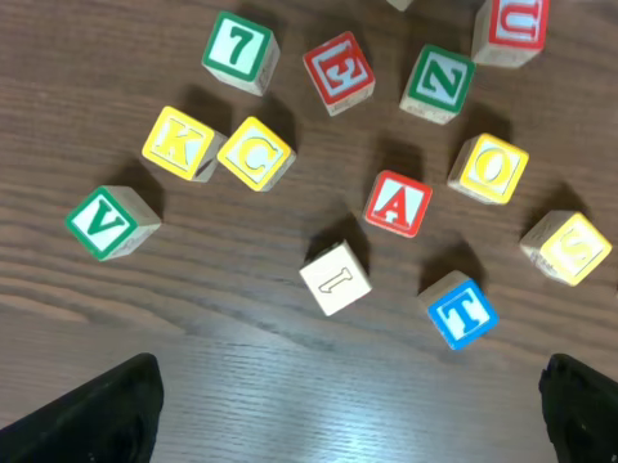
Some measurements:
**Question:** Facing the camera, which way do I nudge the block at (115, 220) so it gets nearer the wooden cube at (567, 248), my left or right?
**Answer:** Left

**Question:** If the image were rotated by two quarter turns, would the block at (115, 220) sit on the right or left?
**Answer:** Right

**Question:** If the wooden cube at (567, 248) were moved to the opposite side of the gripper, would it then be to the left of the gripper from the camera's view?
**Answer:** Yes

